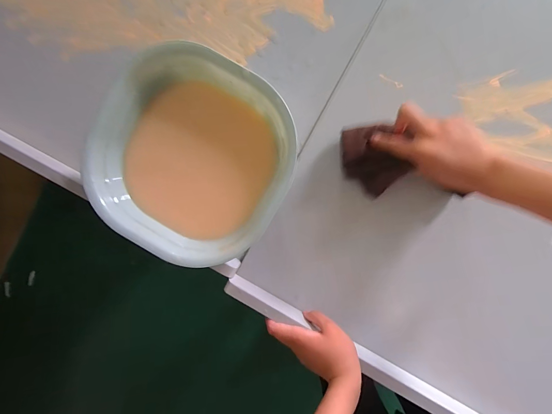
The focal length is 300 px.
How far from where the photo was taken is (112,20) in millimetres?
423

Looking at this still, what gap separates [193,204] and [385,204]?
25.9 cm

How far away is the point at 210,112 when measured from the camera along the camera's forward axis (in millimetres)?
376

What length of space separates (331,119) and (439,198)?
7.00 inches

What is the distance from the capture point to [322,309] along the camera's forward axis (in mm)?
413

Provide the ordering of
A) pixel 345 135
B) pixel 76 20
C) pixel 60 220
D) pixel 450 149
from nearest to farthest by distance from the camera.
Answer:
pixel 450 149
pixel 345 135
pixel 76 20
pixel 60 220

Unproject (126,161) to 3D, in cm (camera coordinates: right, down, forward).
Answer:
(-19.4, -5.9, 38.5)

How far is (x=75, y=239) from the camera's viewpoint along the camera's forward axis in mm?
1531

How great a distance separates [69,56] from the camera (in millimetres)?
434

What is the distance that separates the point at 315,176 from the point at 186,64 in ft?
0.694

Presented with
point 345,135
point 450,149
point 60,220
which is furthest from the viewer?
point 60,220

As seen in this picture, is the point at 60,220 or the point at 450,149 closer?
the point at 450,149

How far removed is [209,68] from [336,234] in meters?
0.266

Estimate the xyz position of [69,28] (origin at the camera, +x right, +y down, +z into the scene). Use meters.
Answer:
(-0.303, -0.261, 0.434)

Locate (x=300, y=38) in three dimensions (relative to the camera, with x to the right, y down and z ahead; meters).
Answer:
(0.033, -0.232, 0.407)

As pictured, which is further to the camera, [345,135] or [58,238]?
[58,238]

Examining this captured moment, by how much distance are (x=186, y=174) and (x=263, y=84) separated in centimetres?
15.3

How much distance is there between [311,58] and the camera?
1.336 ft

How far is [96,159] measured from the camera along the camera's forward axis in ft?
1.194

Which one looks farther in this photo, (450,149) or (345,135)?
(345,135)

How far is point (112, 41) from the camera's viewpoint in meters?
0.424

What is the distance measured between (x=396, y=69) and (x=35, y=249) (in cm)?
155.8

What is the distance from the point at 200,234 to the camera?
0.386 meters
